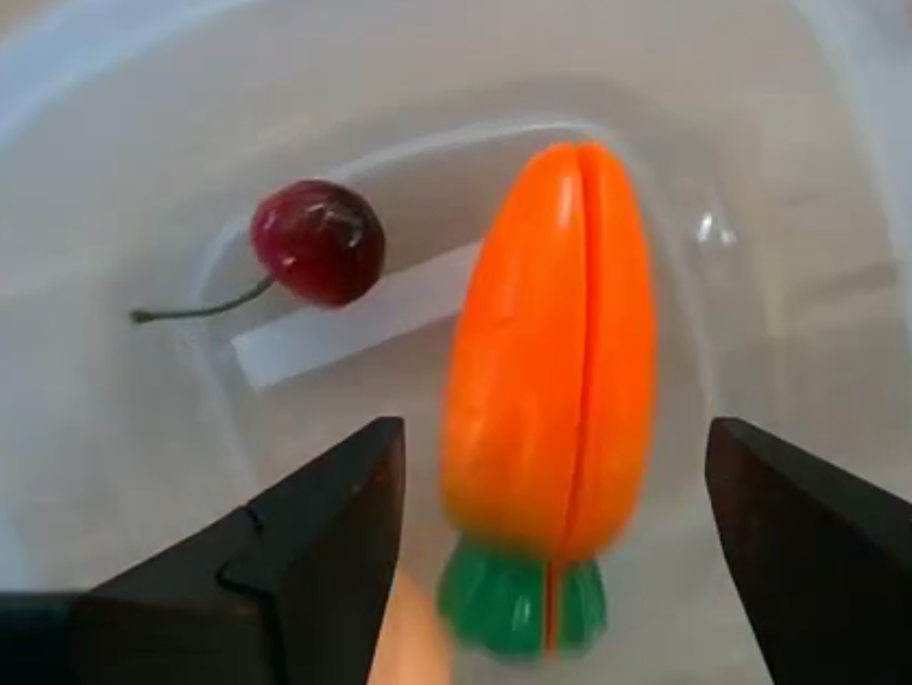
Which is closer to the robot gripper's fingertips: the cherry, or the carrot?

The carrot

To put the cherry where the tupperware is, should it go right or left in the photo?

Left

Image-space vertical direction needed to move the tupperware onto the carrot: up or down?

Down

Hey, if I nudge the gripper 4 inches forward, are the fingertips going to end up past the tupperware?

Yes

